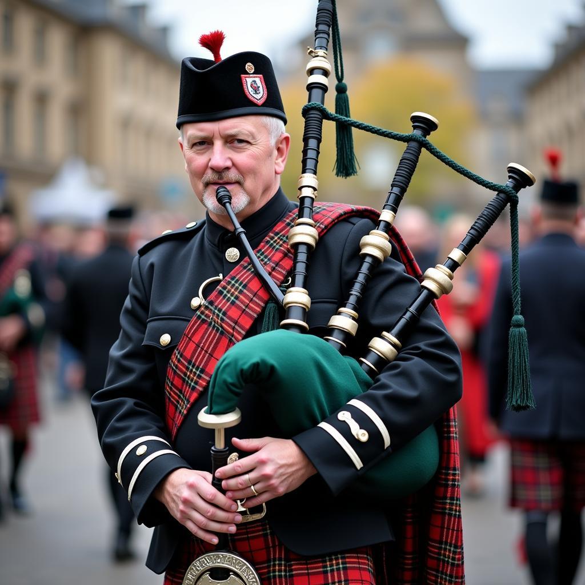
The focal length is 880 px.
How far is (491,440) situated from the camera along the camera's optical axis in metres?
6.89

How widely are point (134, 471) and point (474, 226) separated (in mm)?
1098

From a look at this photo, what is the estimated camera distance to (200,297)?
2.37 m

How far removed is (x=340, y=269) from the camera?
2344 millimetres

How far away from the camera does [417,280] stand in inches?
93.5

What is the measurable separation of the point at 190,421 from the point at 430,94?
142ft

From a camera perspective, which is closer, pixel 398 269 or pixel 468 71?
pixel 398 269

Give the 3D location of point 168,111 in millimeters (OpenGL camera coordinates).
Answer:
(-6373, 9317, -45406)

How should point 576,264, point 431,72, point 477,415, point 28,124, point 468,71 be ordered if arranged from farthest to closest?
point 468,71, point 431,72, point 28,124, point 477,415, point 576,264

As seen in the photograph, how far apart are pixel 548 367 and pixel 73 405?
8170 millimetres

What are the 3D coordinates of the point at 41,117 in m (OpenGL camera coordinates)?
(-9.64, 6.72, -33.91)

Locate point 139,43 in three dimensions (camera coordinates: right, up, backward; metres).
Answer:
(-6.83, 11.12, -39.38)

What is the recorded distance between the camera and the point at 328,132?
31.3 m

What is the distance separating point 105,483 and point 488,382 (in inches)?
103

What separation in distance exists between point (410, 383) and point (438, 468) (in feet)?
1.23

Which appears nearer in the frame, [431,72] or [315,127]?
[315,127]

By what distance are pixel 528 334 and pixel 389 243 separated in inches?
88.3

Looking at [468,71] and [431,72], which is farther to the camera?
[468,71]

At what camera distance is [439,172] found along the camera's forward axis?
45.2 meters

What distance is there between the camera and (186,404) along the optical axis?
2.30 m

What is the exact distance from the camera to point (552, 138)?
163ft

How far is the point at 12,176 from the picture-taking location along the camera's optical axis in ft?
101

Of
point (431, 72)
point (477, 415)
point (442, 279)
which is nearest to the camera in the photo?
point (442, 279)
